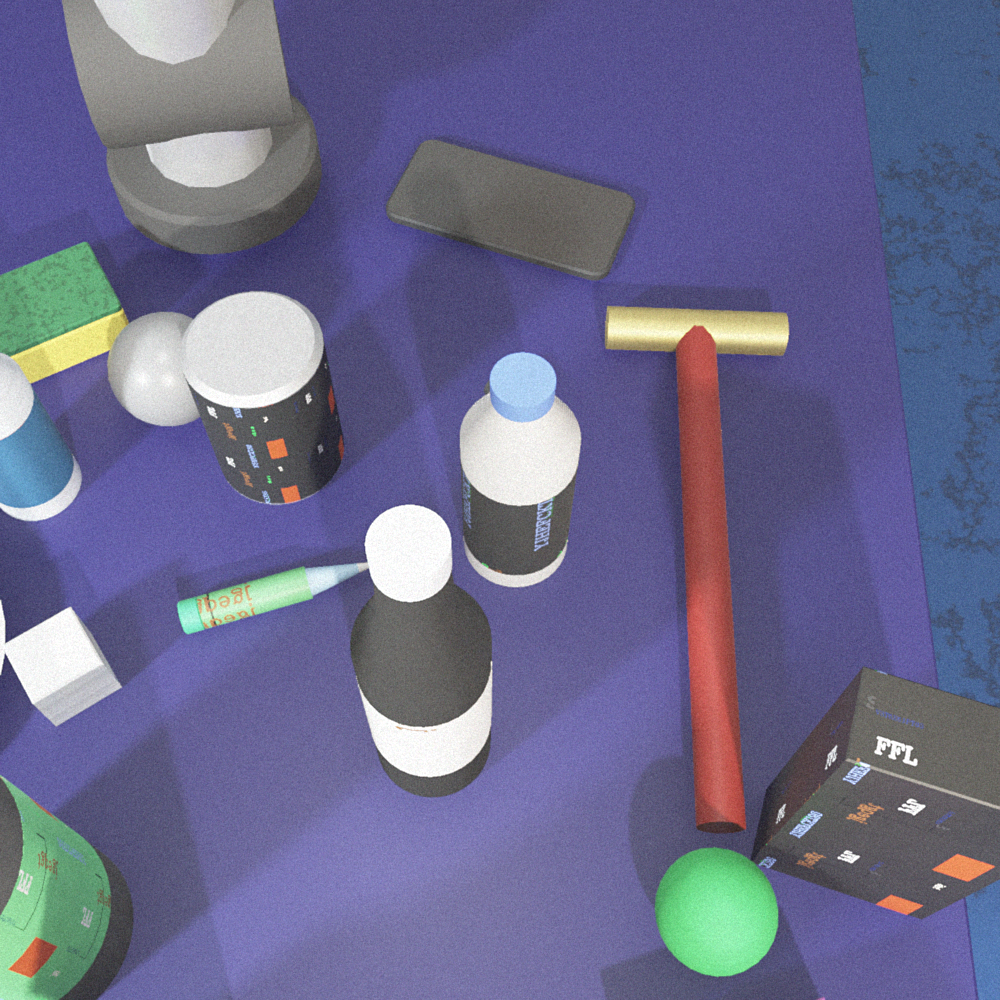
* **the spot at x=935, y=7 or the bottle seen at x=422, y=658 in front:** the bottle seen at x=422, y=658
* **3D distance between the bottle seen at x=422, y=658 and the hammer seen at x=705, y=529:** 243 mm
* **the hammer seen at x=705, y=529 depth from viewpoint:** 647 mm
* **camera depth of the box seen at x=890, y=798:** 447 mm
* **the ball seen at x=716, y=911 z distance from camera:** 520 mm
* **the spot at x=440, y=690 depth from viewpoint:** 473 mm
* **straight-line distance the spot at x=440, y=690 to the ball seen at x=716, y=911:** 168 mm
